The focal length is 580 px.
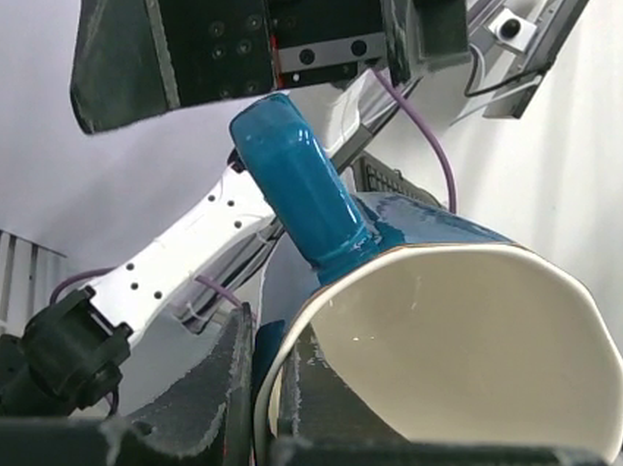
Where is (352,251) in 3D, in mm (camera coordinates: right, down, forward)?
(8, 4, 118)

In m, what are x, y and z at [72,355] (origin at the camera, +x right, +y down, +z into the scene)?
(-0.197, 0.101, 0.465)

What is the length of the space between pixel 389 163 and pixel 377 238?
78.8cm

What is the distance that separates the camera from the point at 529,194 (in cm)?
101.8

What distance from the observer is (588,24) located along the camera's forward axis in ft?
2.84

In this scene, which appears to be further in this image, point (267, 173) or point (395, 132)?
point (395, 132)

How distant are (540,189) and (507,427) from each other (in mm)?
944

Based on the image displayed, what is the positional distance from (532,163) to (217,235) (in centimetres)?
65.8

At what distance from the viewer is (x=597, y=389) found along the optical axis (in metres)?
0.13

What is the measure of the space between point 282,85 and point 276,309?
0.12 metres

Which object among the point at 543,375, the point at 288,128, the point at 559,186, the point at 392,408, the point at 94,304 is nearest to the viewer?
the point at 288,128

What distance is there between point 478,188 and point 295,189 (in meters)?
0.91

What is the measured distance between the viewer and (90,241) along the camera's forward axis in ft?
2.58

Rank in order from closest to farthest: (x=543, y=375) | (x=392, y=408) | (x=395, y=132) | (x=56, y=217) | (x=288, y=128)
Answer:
(x=288, y=128)
(x=543, y=375)
(x=392, y=408)
(x=56, y=217)
(x=395, y=132)

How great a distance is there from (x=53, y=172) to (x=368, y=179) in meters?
0.41

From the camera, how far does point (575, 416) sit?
0.14 metres

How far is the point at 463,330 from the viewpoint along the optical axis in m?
0.17

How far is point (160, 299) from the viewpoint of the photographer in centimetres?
50.7

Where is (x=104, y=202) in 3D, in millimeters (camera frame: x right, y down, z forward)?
(-276, -40, 762)

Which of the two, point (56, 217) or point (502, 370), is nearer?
point (502, 370)

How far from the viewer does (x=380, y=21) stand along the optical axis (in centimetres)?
22.1

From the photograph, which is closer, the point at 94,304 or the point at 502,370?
the point at 502,370

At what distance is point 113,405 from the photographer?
0.60 metres
